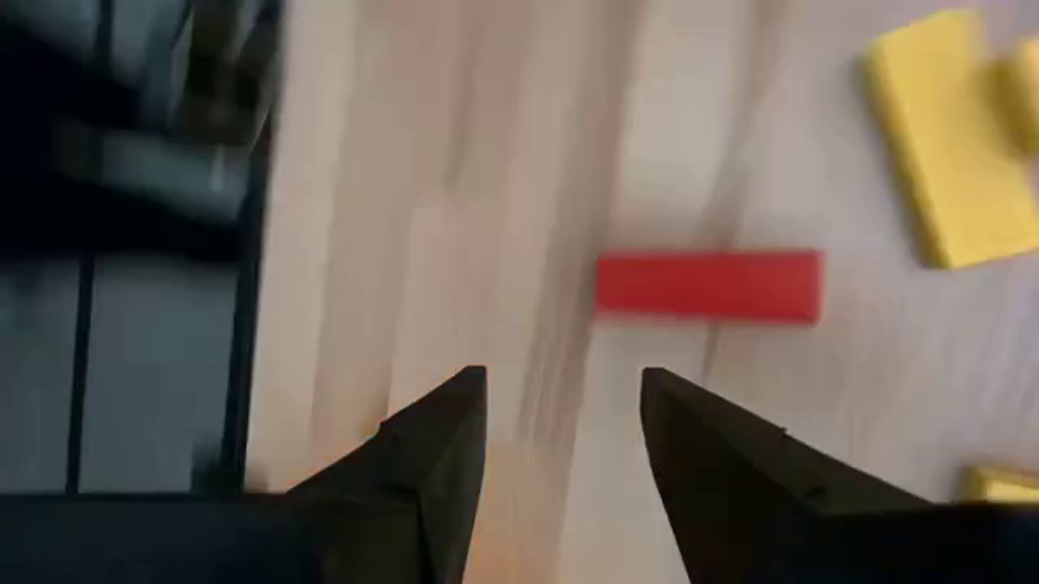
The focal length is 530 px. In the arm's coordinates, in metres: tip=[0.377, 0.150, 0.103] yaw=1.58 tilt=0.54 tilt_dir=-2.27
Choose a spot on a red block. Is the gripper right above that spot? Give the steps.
Red block: pixel (705, 284)
Where the gripper would land: (661, 338)
Offset right in the image ~ 0.017 m
Offset up in the image ~ 0.021 m
Image right, in the arm's axes = (cos(yaw), sin(yaw)) = (cos(1.58), sin(1.58)) = (-0.009, 1.000)
Image up, in the arm's axes = (-sin(yaw), cos(yaw)) = (-1.000, -0.009)
Move = offset right * image right + offset up * image up = 0.017 * (-0.009, 1.000) + 0.021 * (-1.000, -0.009) = (-0.021, 0.017) m
Goal = tip + move = (0.377, 0.150) + (-0.021, 0.017) = (0.356, 0.167) m
Length of the move = sqrt((-0.021)**2 + 0.017**2) = 0.027 m
Lined up (within 0.02 m)? 0.027 >= 0.02, so no
